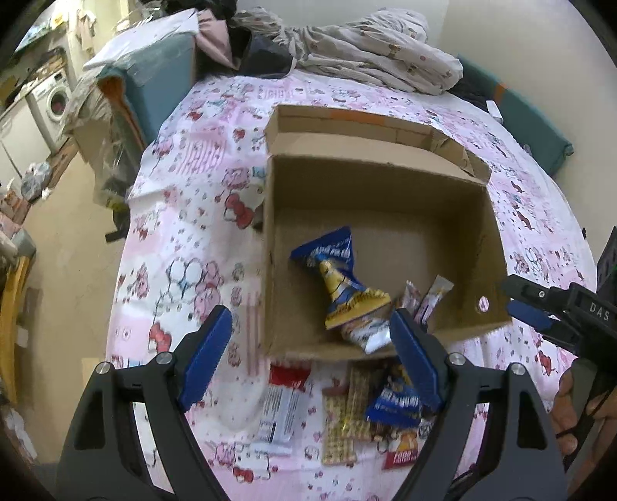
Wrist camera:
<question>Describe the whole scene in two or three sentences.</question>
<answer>An open cardboard box sits on a bed covered with a white and pink cartoon-print sheet, with a few packets inside it and more packets lying in front of it. A black gripper reaches in from the bottom of the view, and part of another black device is visible on the right beside a person's hand. Rumpled bedding is piled at the far end of the bed, and a front-loading washing machine stands in the background on the left.</answer>
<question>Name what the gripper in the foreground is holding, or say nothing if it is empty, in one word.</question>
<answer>Nothing</answer>
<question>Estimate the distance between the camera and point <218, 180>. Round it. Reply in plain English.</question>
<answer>14 inches.</answer>
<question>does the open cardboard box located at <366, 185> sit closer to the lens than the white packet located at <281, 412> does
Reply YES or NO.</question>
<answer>NO.</answer>
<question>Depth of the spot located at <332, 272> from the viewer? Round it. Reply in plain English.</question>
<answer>10 inches or so.</answer>
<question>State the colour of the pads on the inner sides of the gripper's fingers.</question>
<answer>The pads are blue.</answer>
